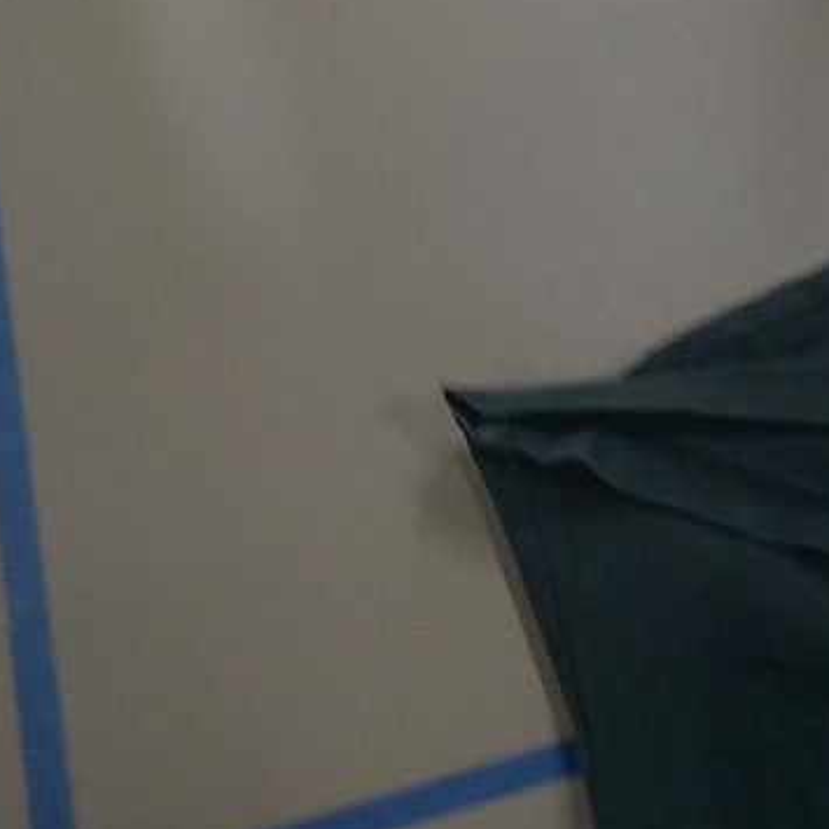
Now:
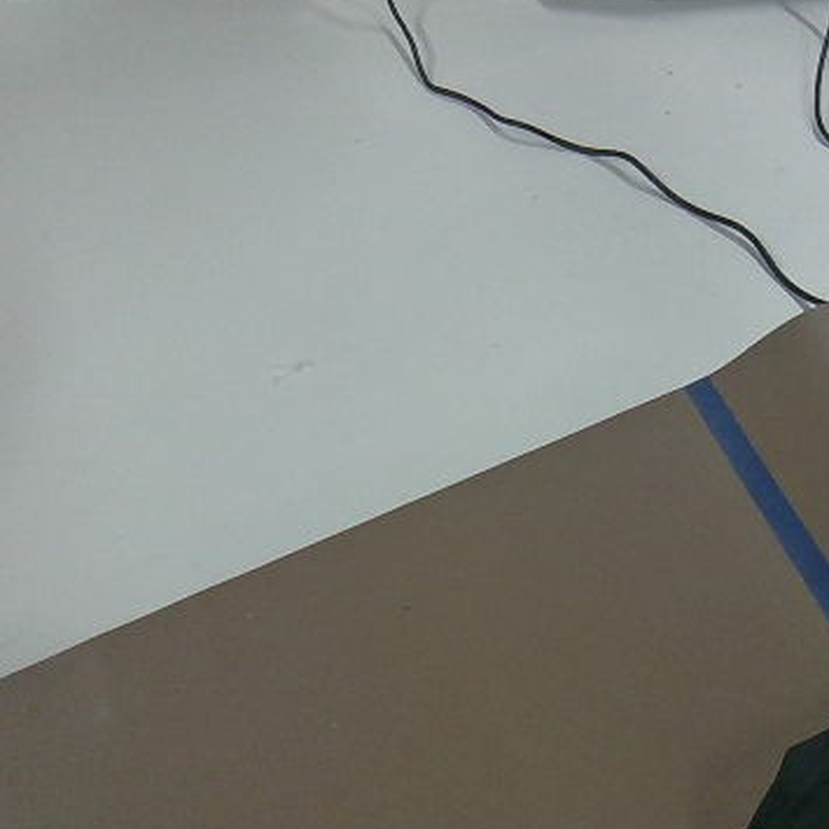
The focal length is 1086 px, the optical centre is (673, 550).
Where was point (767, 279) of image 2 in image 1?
out of view
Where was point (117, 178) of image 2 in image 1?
out of view
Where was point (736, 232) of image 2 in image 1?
out of view
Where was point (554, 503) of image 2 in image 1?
out of view
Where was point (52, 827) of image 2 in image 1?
out of view
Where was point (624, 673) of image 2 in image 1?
out of view
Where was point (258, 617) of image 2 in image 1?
out of view
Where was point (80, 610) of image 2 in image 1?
out of view
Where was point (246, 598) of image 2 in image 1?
out of view
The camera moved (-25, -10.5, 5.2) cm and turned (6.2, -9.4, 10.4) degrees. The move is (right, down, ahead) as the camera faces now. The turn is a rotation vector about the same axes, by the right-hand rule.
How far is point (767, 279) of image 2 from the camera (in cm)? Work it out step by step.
Same point in image 1: out of view, so can't triangulate
Depth: about 57.6 cm
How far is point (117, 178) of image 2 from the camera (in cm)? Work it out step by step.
Same point in image 1: out of view, so can't triangulate
Depth: about 68.1 cm
